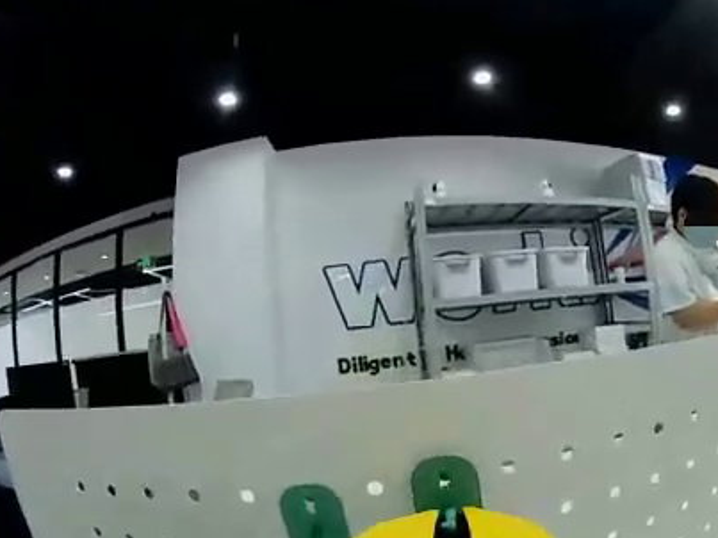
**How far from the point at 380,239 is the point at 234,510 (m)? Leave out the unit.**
2.53

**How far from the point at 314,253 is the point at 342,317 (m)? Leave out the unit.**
0.49

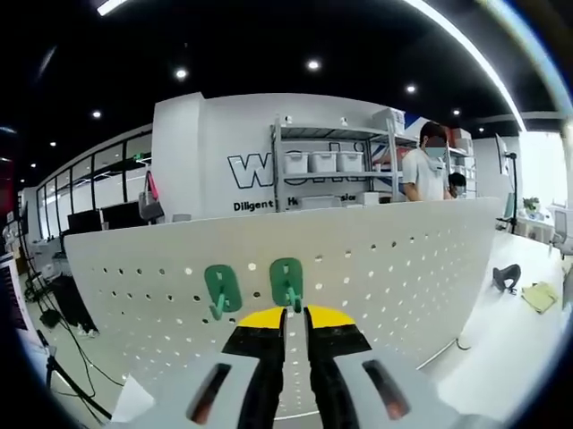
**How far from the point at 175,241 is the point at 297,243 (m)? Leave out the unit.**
0.09

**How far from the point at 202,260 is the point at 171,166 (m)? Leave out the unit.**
2.45

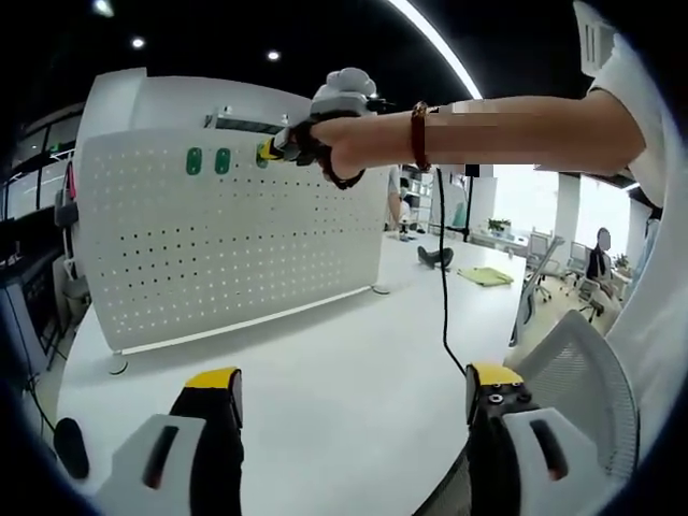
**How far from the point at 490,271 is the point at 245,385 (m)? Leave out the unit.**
1.04

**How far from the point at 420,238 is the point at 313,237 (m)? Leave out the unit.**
1.46

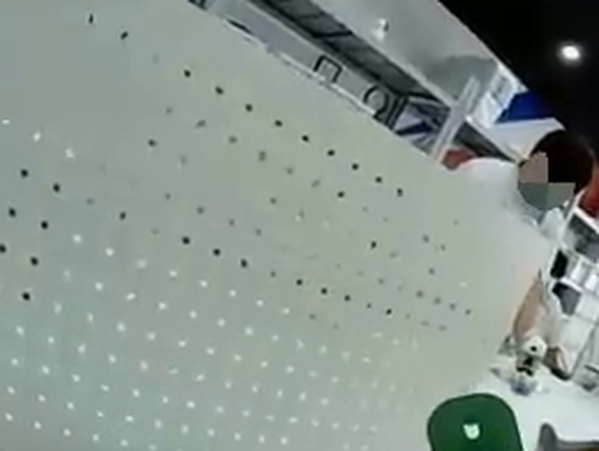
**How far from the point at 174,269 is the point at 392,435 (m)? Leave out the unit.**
0.31

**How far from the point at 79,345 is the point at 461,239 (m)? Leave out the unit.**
0.36

